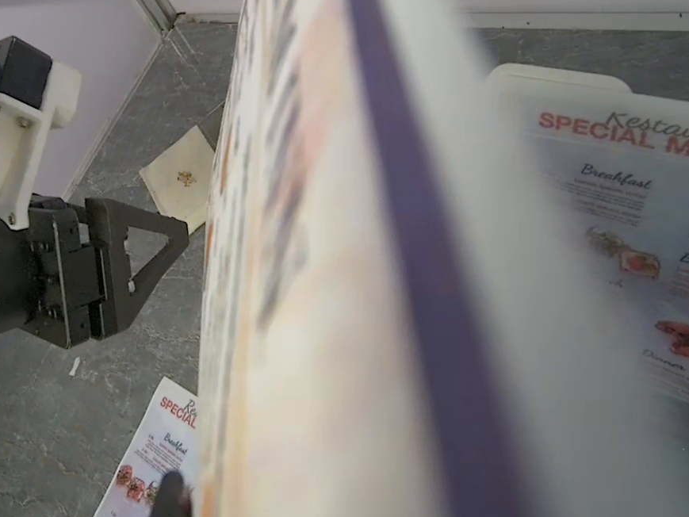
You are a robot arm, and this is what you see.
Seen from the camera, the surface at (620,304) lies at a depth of 0.36 m.
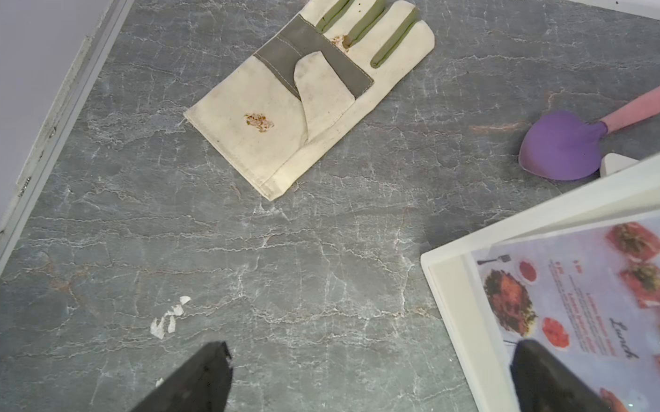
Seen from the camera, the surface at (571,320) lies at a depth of 0.16 m.
